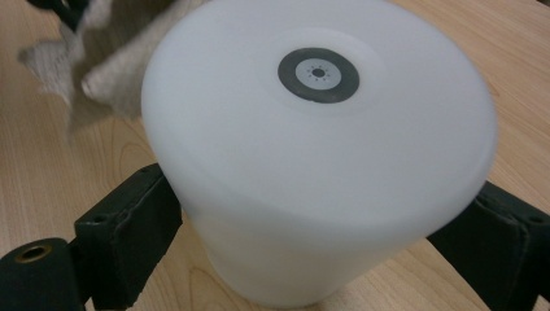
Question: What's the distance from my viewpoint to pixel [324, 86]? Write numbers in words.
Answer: Fifty-seven millimetres

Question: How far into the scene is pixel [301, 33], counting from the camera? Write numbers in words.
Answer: Sixty-five millimetres

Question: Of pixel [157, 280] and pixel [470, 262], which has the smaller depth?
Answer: Pixel [470, 262]

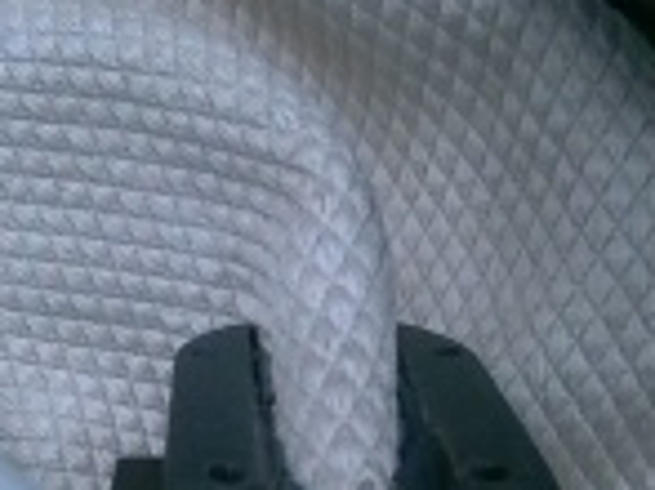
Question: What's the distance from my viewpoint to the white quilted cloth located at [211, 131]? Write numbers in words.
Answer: One hundred sixteen millimetres

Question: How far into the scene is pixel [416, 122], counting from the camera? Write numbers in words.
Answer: One hundred nineteen millimetres

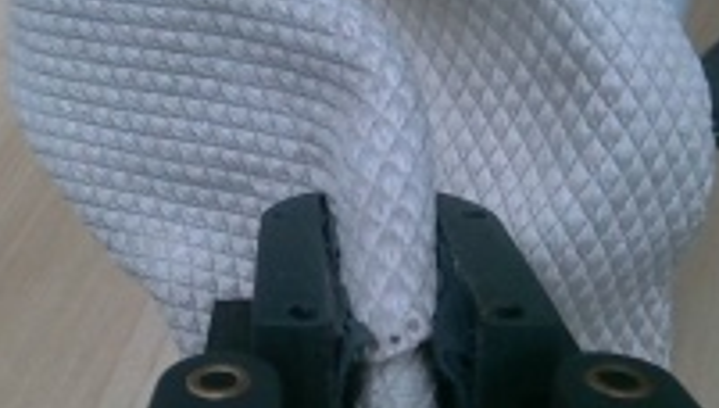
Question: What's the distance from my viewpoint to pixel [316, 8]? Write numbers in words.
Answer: One hundred ten millimetres

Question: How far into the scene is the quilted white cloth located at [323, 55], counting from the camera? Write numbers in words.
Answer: One hundred ten millimetres

